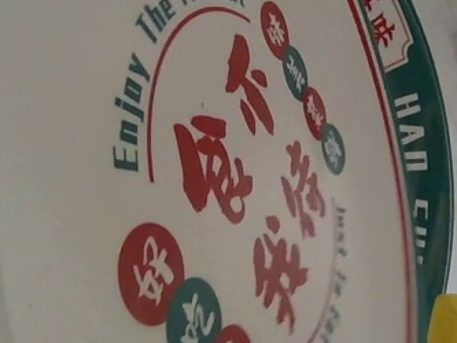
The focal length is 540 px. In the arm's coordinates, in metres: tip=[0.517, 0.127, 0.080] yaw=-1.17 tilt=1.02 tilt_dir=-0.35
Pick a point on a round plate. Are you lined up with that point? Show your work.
Round plate: at (415, 93)
Going straight down, the gripper lands at: (79, 291)
Gap right in the picture ≈ 0.115 m
Gap up in the picture ≈ 0.071 m
Picture right, in the arm's axes = (cos(yaw), sin(yaw)) = (cos(-1.17), sin(-1.17)) = (0.390, -0.921)
Picture up, in the arm's axes = (-sin(yaw), cos(yaw)) = (0.921, 0.390)
Move = gap right · picture right + gap up · picture up = 0.115 · (0.390, -0.921) + 0.071 · (0.921, 0.390) = (0.110, -0.078) m
Goal = tip + move = (0.517, 0.127) + (0.110, -0.078) = (0.627, 0.049) m
Distance to move = √(0.110² + (-0.078)²) = 0.135 m
Lined up (within 0.02 m)? 0.135 ≥ 0.02, so no
